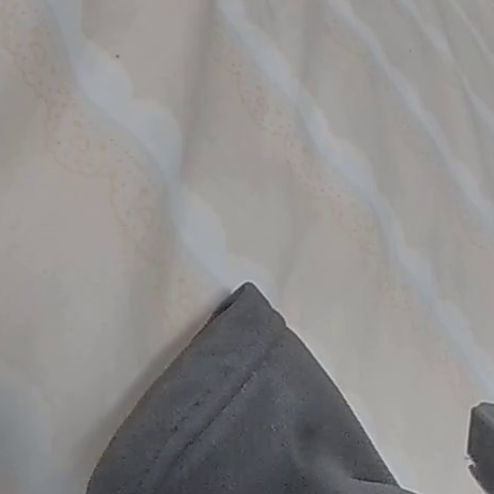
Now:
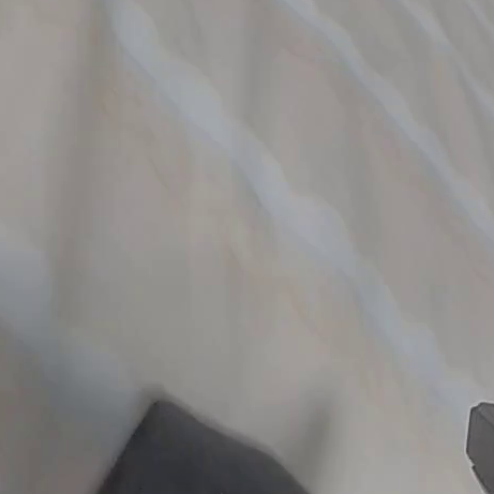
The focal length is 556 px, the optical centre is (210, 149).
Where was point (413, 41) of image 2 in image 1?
[424, 51]
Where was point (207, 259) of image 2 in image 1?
[277, 166]
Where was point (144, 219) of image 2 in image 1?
[236, 129]
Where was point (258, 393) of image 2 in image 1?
[308, 266]
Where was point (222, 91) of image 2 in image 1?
[287, 57]
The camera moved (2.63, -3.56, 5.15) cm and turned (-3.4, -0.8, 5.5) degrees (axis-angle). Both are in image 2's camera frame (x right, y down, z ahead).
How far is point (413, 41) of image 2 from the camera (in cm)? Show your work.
Match in image 1: (424, 51)
Lens distortion: too large to triangulate
Depth by eye ≈ 24.7 cm
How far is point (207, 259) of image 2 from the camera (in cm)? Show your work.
Match in image 1: (277, 166)
Lens distortion: small
Without the rotation = (277, 166) rotated by (3.4, 0.8, -5.5) degrees = (285, 126)
Shift in y = 126 - 259 = -133 px
Pixels from centre = 126 - 149 = -23 px
Depth = (focal length * move down - pixels from centre * move ahead) / shift = (556 * (-3.56) - (-23) * 5.15) / (-133) = (-1979.36 - (-118.45)) / (-133) = -1860.91 / (-133) = 14.0 cm
